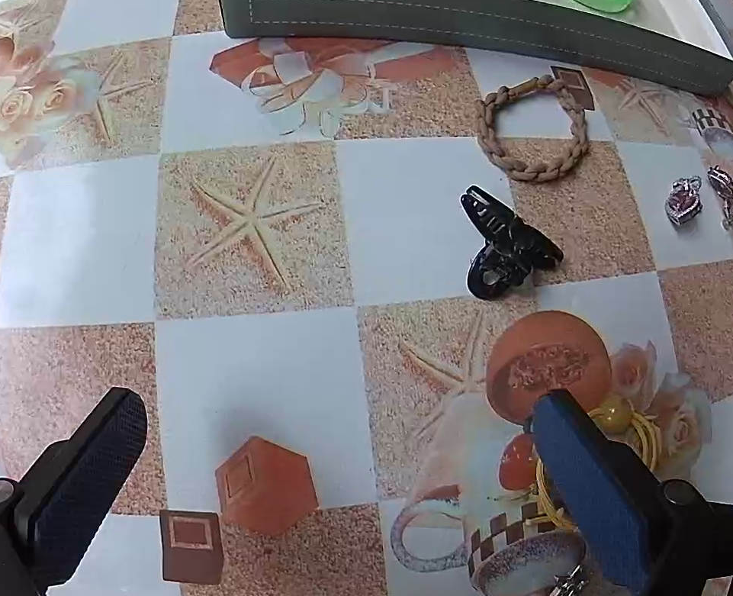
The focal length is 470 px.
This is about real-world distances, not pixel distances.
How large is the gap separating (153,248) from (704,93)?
30.7 centimetres

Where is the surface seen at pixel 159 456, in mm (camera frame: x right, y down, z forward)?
(-64, 51, 133)

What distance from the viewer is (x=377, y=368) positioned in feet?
0.49

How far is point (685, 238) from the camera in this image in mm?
184

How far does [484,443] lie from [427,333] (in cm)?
4.2

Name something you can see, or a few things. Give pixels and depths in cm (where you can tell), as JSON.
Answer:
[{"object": "yellow hair tie", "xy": [636, 434]}, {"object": "round table", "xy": [83, 232], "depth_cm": 14.6}, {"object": "grey-green tray", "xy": [442, 20], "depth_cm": 17.3}, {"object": "braided tan bracelet", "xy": [537, 133]}]

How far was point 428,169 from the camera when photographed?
0.562ft

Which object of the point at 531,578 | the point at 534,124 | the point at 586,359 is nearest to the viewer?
the point at 531,578

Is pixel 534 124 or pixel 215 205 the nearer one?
pixel 215 205

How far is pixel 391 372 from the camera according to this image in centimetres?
15.0

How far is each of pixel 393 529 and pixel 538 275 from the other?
103mm

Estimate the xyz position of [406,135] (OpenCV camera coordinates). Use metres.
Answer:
(0.016, -0.062, 0.174)

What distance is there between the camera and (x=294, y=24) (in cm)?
17.0

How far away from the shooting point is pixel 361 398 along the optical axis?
0.15m

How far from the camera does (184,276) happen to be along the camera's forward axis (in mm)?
148

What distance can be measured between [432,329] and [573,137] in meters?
0.11

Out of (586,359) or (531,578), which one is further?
(586,359)

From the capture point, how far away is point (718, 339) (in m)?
0.17
